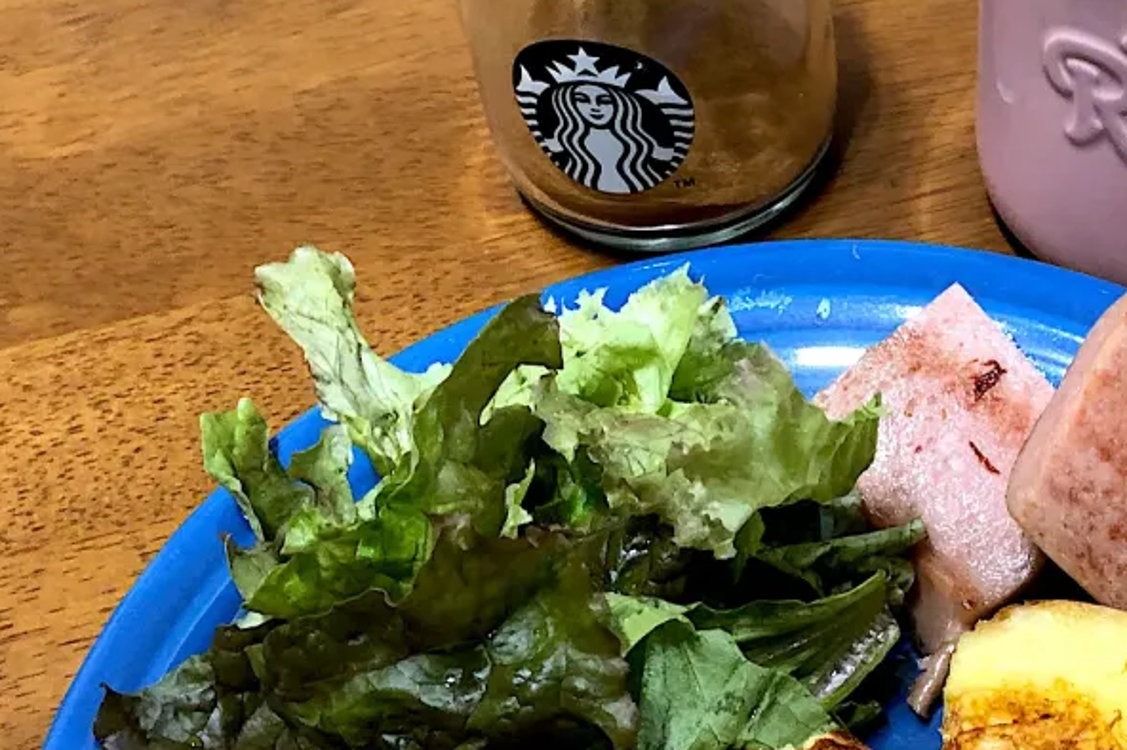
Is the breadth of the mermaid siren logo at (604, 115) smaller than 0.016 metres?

no

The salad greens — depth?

In this image, the depth of the salad greens is roughly 0.374 metres.

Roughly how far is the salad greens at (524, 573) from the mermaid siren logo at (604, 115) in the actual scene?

The direct distance between the salad greens at (524, 573) and the mermaid siren logo at (604, 115) works out to 0.090 metres.

